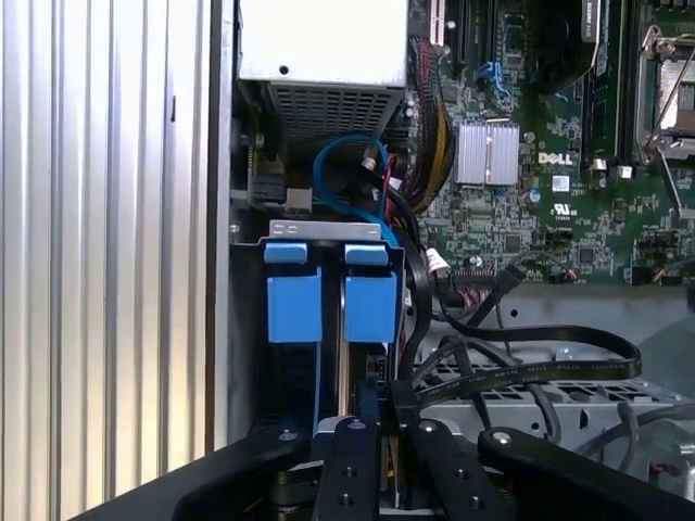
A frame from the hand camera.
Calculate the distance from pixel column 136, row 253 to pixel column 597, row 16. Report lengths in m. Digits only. 0.333
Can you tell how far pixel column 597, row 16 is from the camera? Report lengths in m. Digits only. 0.236
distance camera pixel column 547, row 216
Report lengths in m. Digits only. 0.314
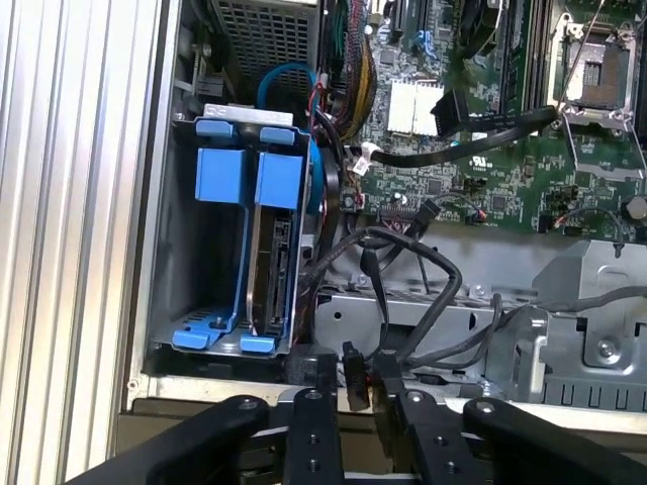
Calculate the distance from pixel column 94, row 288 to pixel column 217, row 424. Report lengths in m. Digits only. 0.301
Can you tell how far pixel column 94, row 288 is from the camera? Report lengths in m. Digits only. 0.346
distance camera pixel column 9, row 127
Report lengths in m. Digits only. 0.342
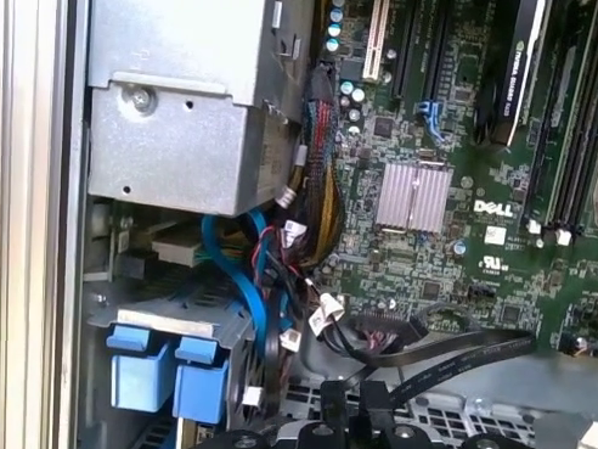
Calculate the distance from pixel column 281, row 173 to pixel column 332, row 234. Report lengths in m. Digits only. 0.056
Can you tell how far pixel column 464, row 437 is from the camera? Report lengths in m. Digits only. 0.315
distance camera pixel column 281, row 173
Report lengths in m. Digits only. 0.297
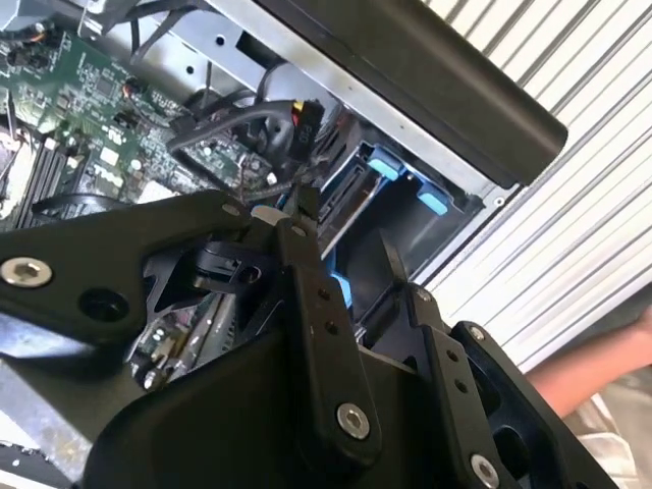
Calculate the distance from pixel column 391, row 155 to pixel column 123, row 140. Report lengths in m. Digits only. 0.247
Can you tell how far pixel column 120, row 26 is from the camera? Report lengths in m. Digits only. 0.306
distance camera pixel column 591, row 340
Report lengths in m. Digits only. 0.593
